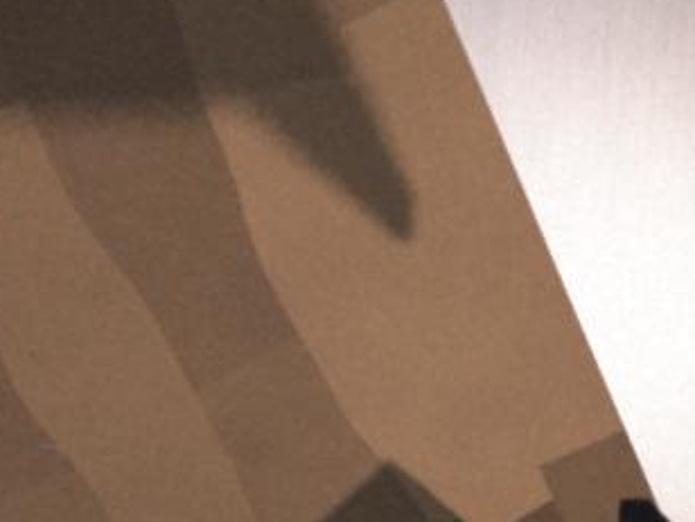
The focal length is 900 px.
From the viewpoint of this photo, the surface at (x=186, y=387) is 19 cm away.
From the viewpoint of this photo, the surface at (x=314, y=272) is 19 cm away.
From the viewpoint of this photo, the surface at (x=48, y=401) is 19 cm away.
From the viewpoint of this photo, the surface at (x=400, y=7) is 17 cm away.
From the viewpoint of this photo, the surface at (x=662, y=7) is 17 cm away.
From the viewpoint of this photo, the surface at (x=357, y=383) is 19 cm away.
